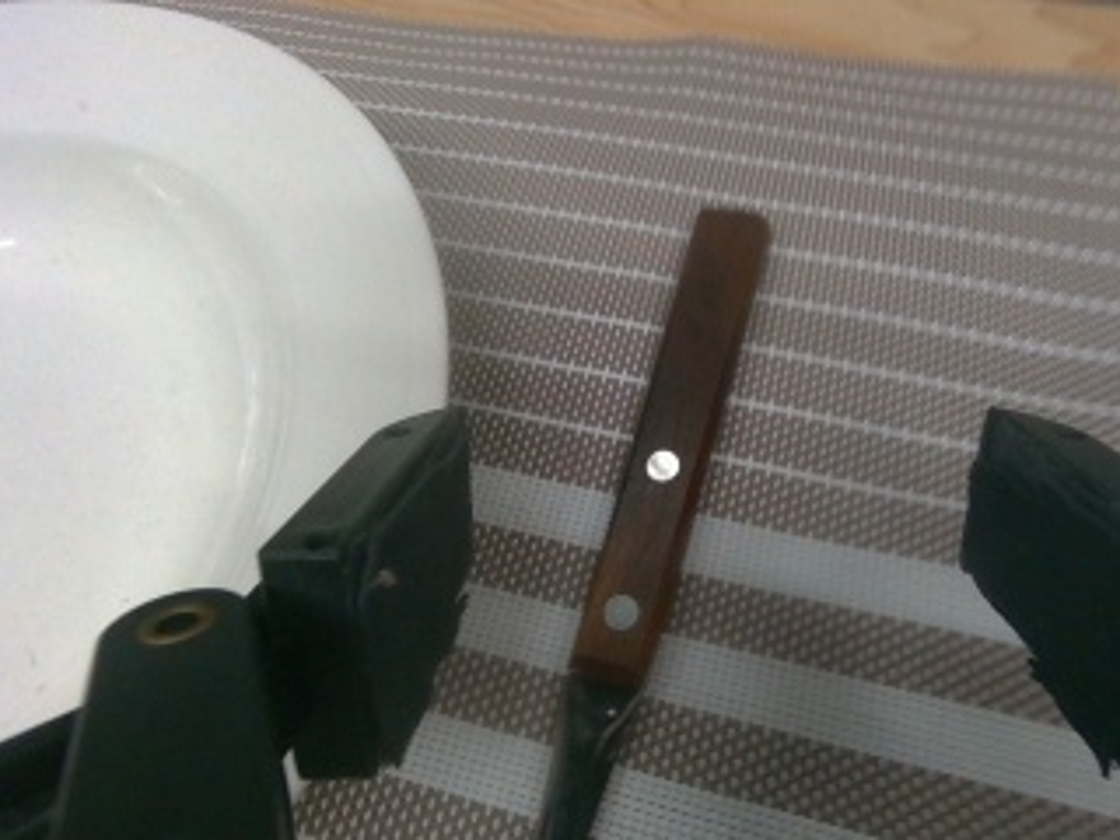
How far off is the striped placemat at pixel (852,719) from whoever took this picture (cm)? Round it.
13 centimeters.
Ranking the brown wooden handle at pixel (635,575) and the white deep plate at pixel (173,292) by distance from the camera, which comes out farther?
The white deep plate.
